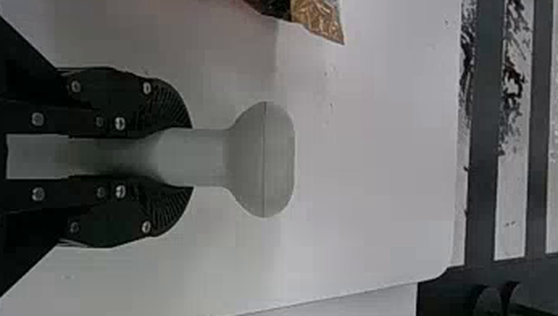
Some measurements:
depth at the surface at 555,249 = 2.4 metres.
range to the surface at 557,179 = 2.5 metres.
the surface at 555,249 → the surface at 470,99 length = 1.5 metres.
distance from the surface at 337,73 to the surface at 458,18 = 0.2 metres.
